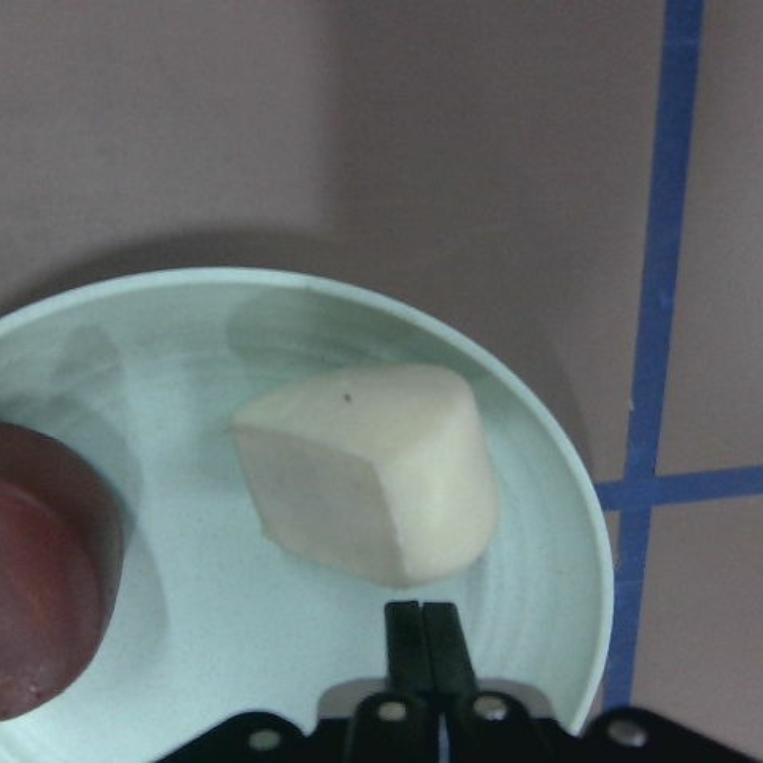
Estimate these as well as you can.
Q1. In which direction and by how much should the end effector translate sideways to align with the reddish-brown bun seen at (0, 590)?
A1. left: 8.7 cm

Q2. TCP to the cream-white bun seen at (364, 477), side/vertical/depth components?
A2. left: 1.2 cm, then up: 3.8 cm, then back: 0.0 cm

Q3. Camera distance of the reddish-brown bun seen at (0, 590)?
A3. roughly 15.2 cm

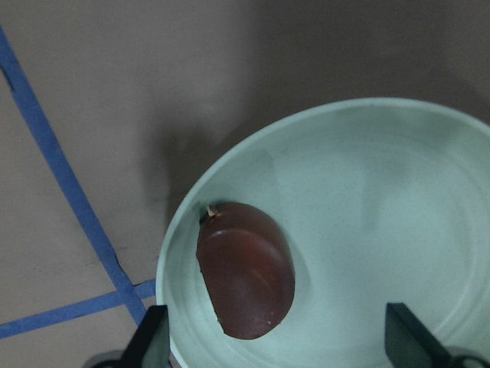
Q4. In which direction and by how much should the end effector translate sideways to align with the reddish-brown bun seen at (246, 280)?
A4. left: 1.3 cm

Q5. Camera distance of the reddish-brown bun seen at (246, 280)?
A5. roughly 15.5 cm

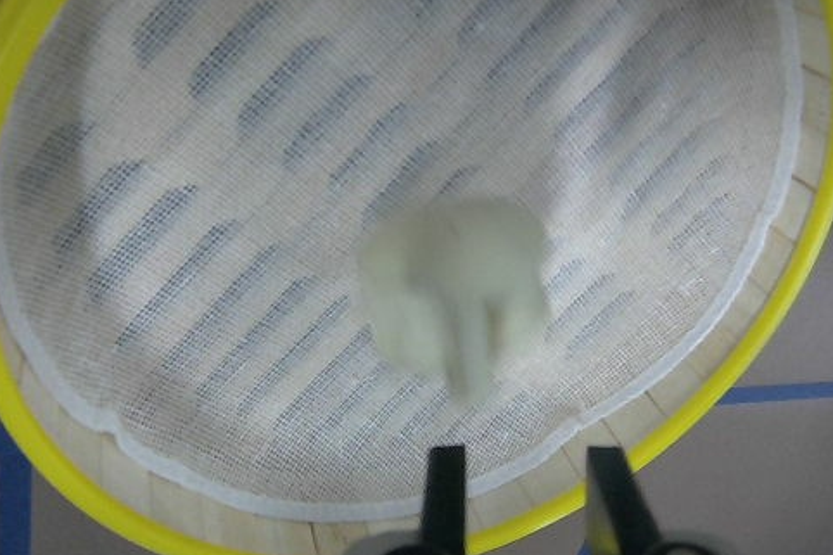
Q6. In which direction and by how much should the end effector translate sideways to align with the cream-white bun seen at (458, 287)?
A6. left: 1.4 cm

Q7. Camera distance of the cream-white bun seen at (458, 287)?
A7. roughly 22.0 cm

